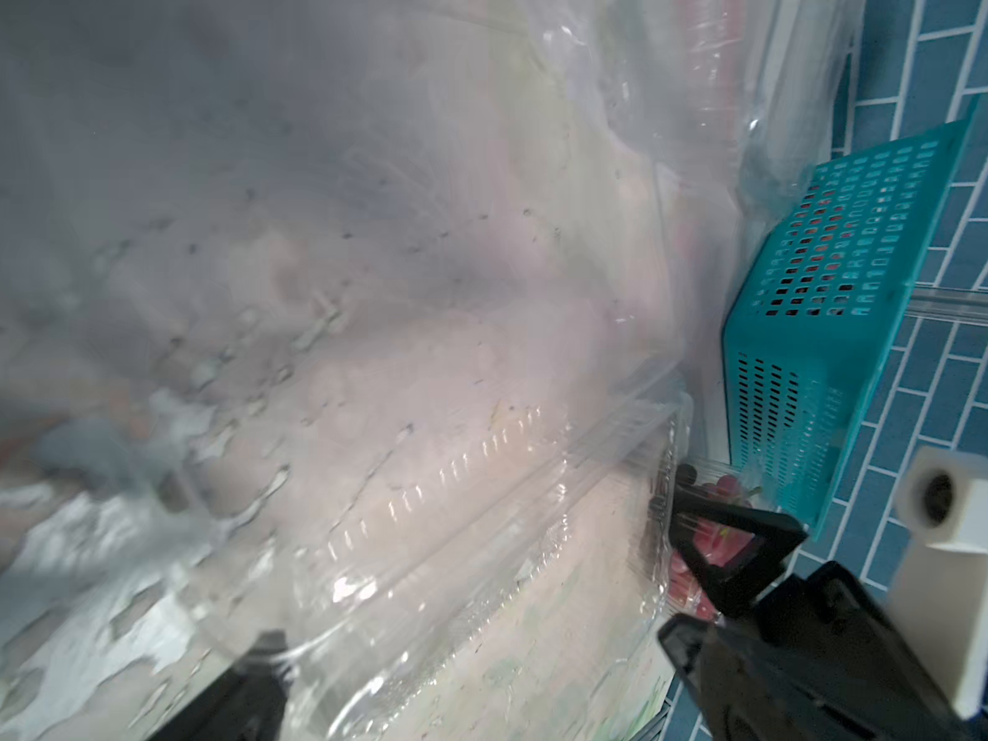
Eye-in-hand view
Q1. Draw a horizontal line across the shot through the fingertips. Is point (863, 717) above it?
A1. no

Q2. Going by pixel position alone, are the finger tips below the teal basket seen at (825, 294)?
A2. yes

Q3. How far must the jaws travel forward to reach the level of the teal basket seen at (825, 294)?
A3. about 24.7 cm

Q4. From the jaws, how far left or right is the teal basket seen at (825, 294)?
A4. right: 24.6 cm

